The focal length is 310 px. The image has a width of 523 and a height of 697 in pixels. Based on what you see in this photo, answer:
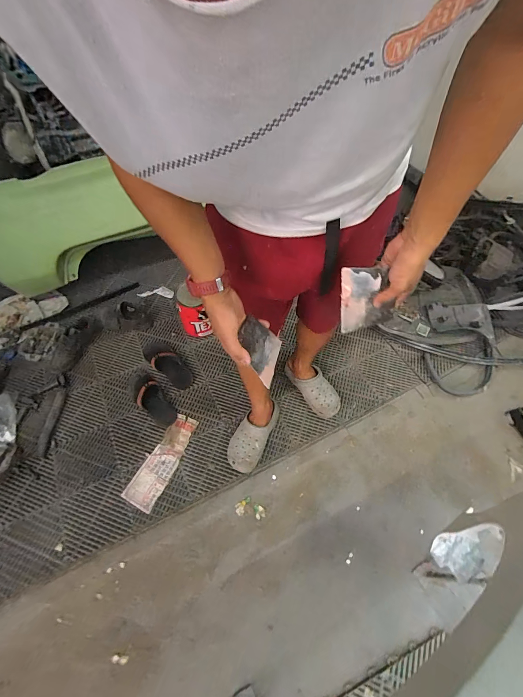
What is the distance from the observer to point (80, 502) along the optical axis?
3.303 ft

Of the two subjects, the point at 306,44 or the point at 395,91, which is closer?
the point at 306,44

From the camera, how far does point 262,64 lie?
0.214 meters

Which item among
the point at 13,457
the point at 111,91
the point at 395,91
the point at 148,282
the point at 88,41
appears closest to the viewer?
the point at 88,41

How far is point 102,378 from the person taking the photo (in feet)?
4.129

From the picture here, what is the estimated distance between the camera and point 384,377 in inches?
50.51

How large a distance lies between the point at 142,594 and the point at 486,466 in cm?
119.8

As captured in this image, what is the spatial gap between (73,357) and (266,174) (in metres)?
1.261

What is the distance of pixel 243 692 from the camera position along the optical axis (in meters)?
0.778

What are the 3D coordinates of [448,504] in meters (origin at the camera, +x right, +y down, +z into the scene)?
(0.630, 0.527, 1.045)

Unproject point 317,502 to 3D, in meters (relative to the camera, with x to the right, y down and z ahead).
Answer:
(0.186, 0.516, 1.033)

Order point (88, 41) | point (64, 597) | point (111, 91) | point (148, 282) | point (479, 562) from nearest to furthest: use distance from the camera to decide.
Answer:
point (88, 41) < point (111, 91) < point (479, 562) < point (64, 597) < point (148, 282)

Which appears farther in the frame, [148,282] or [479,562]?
[148,282]

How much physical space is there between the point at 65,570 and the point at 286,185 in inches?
46.13

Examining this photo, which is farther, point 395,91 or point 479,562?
point 479,562

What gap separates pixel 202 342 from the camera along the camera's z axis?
136.4 cm

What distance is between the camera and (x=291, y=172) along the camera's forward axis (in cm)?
33.8

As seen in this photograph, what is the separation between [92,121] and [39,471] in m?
1.177

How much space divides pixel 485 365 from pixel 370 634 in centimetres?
103.6

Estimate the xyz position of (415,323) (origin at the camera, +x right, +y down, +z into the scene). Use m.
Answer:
(0.675, -0.108, 1.362)

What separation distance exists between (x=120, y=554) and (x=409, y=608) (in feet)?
2.807

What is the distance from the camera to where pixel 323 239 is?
59.1 centimetres

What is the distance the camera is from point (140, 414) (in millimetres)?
1164
